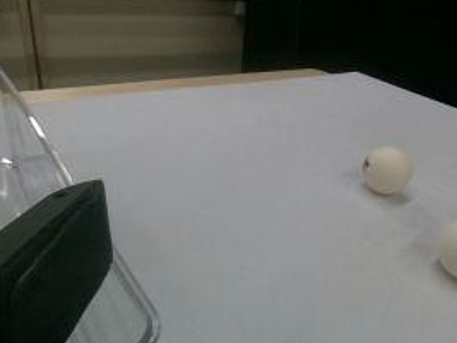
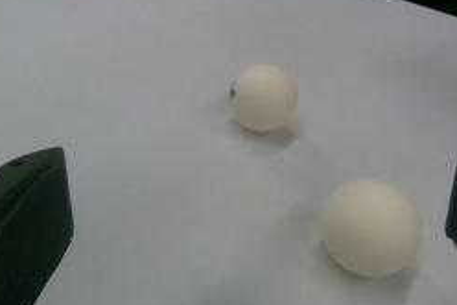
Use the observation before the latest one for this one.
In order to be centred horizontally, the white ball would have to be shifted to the left.
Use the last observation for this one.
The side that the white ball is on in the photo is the right.
